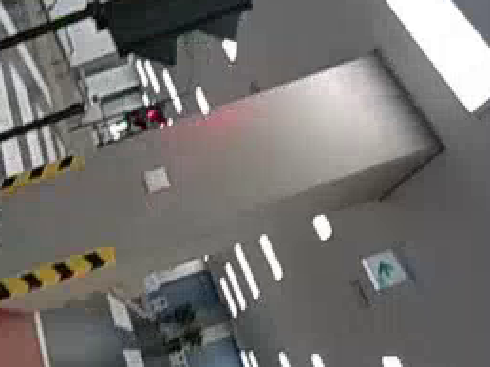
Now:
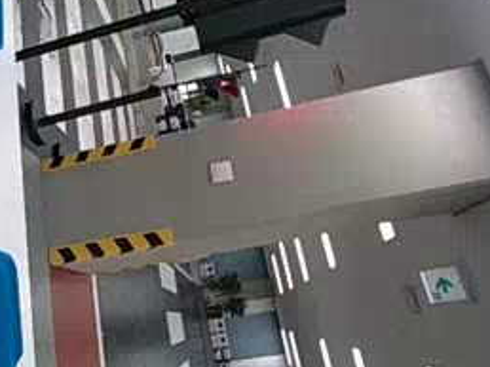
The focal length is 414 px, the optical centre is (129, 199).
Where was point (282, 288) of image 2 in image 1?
[235, 310]
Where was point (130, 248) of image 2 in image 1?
[69, 272]
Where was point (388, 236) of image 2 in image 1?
[326, 235]
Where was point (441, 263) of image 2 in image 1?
[378, 249]
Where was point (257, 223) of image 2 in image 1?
[199, 227]
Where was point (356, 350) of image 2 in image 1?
[315, 356]
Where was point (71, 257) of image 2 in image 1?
[5, 293]
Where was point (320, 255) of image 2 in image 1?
[266, 269]
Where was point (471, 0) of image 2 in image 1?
out of view
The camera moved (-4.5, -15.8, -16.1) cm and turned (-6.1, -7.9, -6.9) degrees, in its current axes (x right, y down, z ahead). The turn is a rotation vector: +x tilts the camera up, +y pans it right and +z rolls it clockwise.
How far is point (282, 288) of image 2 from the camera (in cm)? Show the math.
In image 1: (235, 310)
Lens distortion: small
Without the rotation = (235, 310) rotated by (6.1, 7.9, 6.9) degrees = (283, 283)
Parallax in y = 283 - 288 = -5 px, too small to triangulate
Depth by eye ~ 919.8 cm
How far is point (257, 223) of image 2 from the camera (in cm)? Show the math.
In image 1: (199, 227)
Lens distortion: small
Without the rotation = (199, 227) rotated by (6.1, 7.9, 6.9) degrees = (258, 195)
Parallax in y = 195 - 223 = -28 px
Pixels from centre = 195 - 199 = -4 px
Depth = (focal length * move down - pixels from centre * move ahead) / parallax = (414 * (-15.8) - (-4) * (-16.1)) / (-28) = (-6541.2 - 64.4) / (-28) = -6605.6 / (-28) = 235.9 cm
